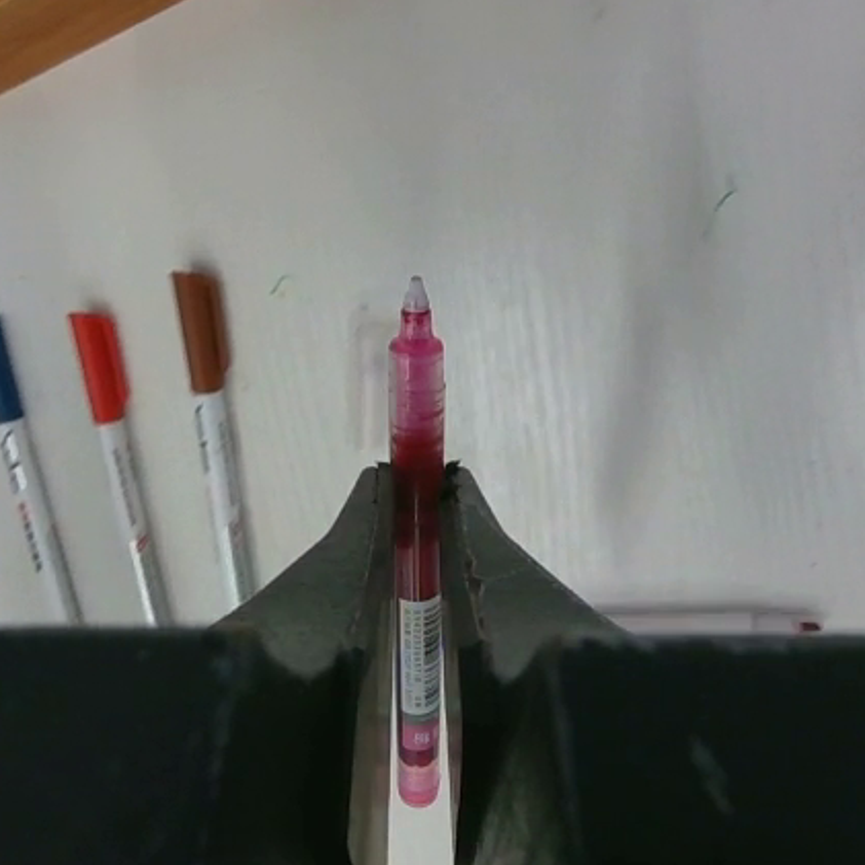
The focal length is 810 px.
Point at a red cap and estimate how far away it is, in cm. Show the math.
Pixel: (93, 331)
Edge pixels: (90, 312), (115, 420)
Apparent span = √((115 - 90)² + (420 - 312)²) = 111 px
Physical span ≈ 4.0 cm
Depth = focal length × physical span / apparent span = 810 × 4.0 / 111 = 29.2 cm
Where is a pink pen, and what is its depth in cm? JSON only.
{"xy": [414, 352], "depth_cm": 13.1}
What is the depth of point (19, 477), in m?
0.319
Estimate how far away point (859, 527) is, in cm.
21.0
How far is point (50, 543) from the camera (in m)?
0.326
